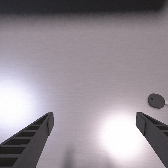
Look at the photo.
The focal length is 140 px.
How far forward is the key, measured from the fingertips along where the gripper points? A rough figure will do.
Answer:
It's 108 mm.
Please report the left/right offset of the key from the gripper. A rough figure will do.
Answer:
Estimate: 118 mm right.
